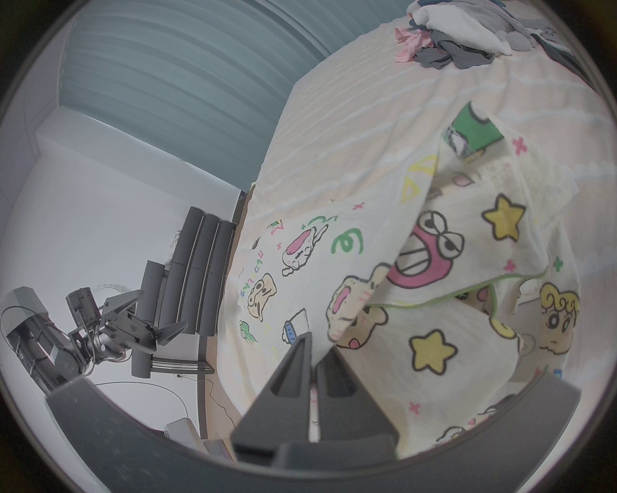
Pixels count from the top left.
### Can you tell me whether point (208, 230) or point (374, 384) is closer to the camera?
point (374, 384)

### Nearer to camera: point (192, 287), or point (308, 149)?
point (308, 149)

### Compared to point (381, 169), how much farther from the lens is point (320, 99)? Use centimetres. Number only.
22.1

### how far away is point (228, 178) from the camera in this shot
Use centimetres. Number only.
179.6

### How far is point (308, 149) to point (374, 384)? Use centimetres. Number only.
38.1

